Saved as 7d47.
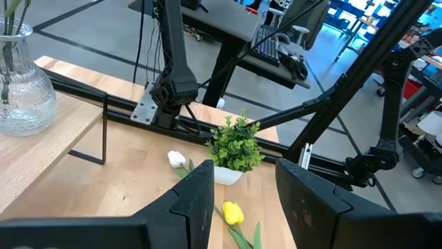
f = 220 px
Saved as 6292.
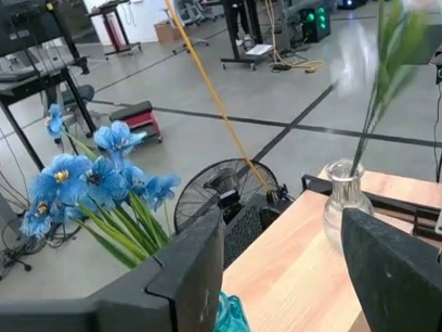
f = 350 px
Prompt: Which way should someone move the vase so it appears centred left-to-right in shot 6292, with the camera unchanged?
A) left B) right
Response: A) left

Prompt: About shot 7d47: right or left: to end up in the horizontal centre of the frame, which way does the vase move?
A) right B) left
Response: A) right

